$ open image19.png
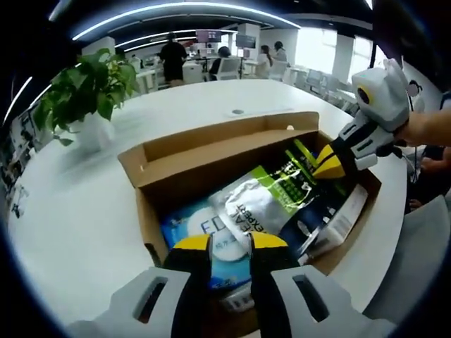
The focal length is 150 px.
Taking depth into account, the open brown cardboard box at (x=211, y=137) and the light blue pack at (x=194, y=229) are 20.1cm apart.
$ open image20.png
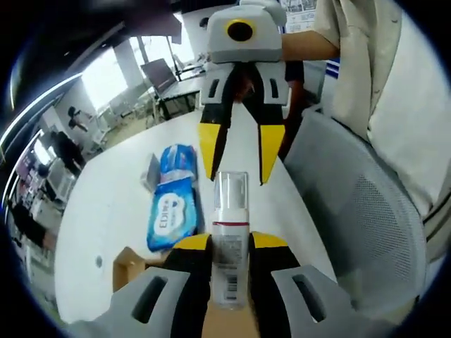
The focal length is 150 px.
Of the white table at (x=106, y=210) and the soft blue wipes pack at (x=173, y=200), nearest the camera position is the soft blue wipes pack.
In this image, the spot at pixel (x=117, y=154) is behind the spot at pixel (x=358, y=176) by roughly 43.7cm.
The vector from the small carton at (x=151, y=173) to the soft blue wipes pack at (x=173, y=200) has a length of 12.7cm.
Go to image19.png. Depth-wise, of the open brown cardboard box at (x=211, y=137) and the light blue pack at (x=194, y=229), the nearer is the light blue pack.
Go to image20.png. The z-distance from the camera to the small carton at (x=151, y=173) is 38.6cm.
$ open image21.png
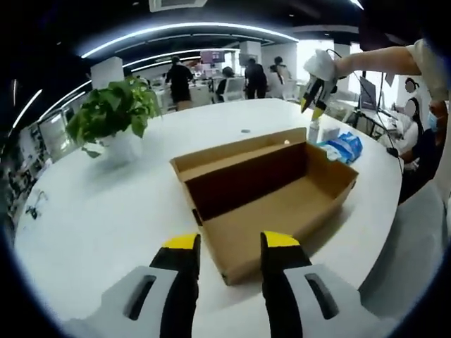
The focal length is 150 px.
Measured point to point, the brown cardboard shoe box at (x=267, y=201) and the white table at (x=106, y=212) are 39.4cm apart.
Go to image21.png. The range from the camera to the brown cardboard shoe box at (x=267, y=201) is 29.5cm.
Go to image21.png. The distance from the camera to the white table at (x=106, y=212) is 26.6cm.
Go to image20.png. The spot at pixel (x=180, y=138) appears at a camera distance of 56.8cm.
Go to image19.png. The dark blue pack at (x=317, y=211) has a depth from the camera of 15.5cm.
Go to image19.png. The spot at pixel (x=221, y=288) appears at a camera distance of 11.6cm.
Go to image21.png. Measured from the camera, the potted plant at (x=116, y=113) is 31.2cm away.
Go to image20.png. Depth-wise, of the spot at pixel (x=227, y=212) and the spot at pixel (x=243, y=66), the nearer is the spot at pixel (x=227, y=212).
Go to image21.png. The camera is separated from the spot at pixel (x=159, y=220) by 26.2cm.
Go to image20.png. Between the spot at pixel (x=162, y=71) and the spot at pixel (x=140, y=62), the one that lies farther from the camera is the spot at pixel (x=140, y=62).
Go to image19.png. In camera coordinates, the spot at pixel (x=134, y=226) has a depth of 18.2cm.
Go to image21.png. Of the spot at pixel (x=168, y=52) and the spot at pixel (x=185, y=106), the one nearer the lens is the spot at pixel (x=185, y=106).
